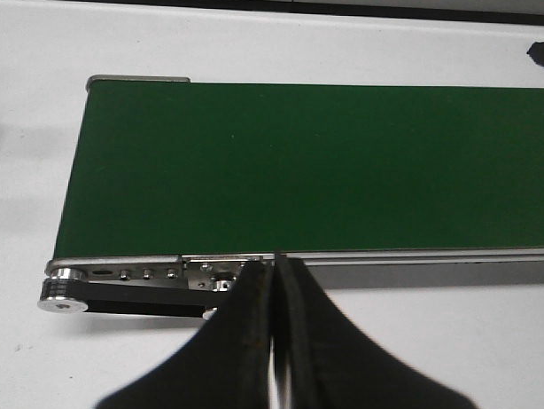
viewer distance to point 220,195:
0.303 metres
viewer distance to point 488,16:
0.544 metres
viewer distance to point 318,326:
0.084 metres
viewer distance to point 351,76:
0.470 metres
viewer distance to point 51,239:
0.347 metres
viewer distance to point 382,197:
0.313 metres
